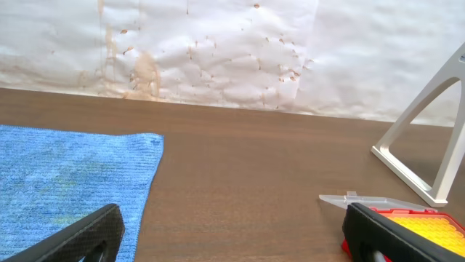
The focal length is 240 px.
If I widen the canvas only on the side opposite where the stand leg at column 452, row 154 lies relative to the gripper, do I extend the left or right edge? Left.
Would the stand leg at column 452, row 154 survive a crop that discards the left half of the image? Yes.
